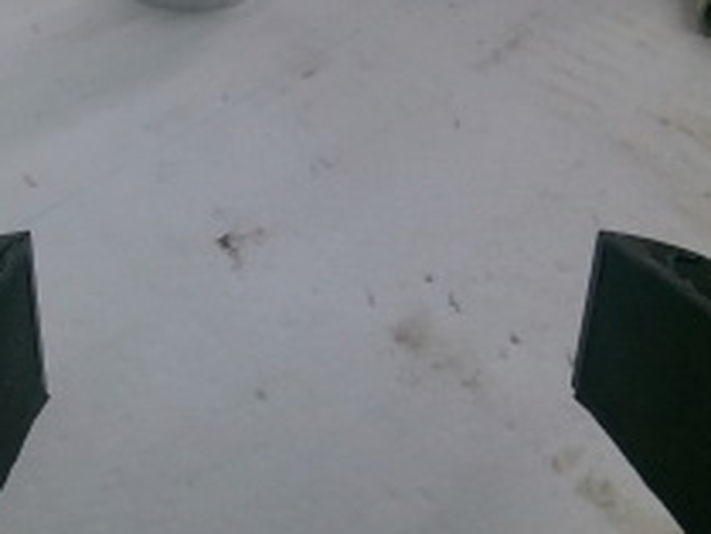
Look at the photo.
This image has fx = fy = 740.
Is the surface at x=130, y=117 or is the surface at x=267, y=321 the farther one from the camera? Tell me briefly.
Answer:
The surface at x=130, y=117, it's more distant.
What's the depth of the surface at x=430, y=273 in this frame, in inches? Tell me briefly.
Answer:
About 8 inches from the camera.
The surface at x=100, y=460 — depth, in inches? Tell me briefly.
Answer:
I'd estimate 6 inches.
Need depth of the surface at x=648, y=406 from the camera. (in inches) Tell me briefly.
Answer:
4 inches, roughly.
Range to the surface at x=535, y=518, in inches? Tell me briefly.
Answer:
That's 6 inches.
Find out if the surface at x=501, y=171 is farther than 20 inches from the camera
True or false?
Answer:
False.
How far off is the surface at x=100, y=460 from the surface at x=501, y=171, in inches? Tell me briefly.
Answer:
5 inches
